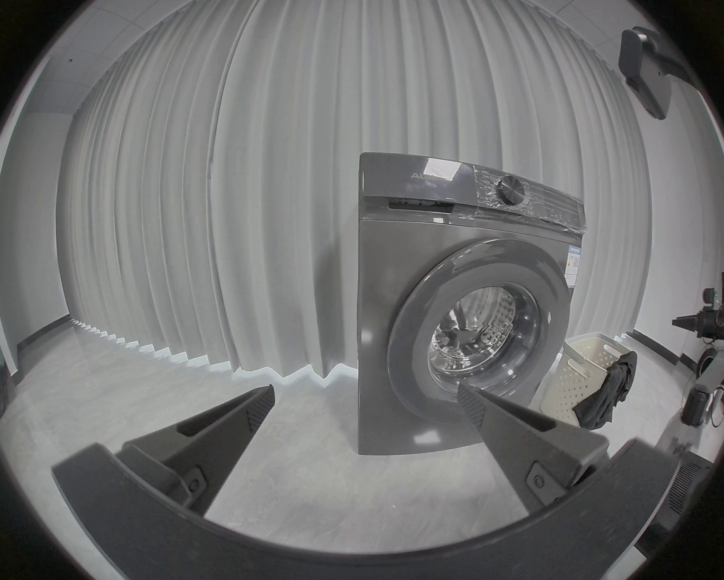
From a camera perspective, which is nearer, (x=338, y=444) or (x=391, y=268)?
(x=391, y=268)

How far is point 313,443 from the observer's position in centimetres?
59.2

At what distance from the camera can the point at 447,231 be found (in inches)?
13.34

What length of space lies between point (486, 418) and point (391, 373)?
347mm

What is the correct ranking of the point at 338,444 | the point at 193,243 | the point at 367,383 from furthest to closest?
the point at 193,243, the point at 338,444, the point at 367,383

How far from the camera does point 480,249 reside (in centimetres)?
32.5

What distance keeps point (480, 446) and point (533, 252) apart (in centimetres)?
69.8

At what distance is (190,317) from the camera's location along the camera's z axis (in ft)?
2.844

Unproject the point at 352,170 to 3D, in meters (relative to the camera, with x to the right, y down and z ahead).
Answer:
(-0.036, -0.483, 0.725)

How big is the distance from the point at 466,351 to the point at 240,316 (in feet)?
3.098

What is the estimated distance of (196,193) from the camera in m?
0.676

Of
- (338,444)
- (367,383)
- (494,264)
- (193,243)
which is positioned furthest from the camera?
(193,243)

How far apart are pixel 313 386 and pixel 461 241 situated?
889 millimetres

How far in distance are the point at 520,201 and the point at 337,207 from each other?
2.136 feet

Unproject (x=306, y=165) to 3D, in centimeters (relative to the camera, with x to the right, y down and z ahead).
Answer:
(-20.7, -46.2, 64.3)

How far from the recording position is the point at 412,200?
31.8cm

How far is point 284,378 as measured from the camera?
0.918 m

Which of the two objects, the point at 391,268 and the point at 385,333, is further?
the point at 385,333

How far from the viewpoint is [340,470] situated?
49.6cm

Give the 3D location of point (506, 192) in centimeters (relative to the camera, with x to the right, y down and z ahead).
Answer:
(28.1, -18.8, 30.2)

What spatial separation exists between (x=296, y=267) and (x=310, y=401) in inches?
23.43

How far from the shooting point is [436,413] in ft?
1.482
